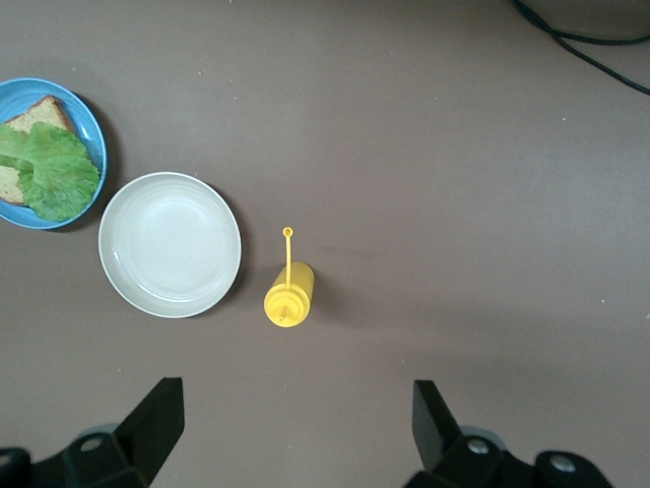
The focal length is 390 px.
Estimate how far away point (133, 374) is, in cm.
58.2
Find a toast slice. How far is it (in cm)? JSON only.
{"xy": [48, 111], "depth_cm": 51.8}
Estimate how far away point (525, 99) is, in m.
0.504
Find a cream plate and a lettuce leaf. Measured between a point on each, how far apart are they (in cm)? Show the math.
Cream plate: at (170, 243), depth: about 54.8 cm
Lettuce leaf: at (57, 172), depth: about 51.0 cm
Offset in the image plane: about 16.3 cm
Depth offset = 54.8 - 51.0 = 3.8 cm
Distance = sqrt(offset in the image plane^2 + depth offset^2) = sqrt(16.3^2 + 3.8^2) = 16.7 cm
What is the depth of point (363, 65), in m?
0.510
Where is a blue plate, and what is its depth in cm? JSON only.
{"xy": [21, 92], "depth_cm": 52.5}
